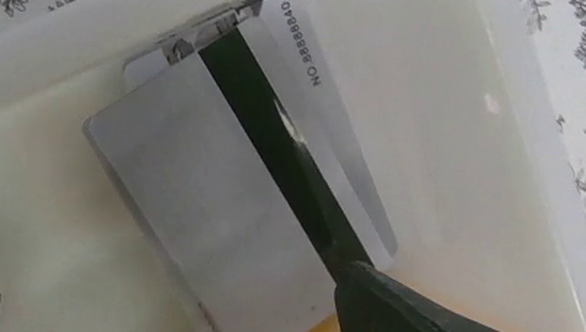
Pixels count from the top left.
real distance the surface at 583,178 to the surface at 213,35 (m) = 0.146
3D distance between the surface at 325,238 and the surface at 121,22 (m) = 0.107
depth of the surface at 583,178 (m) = 0.243
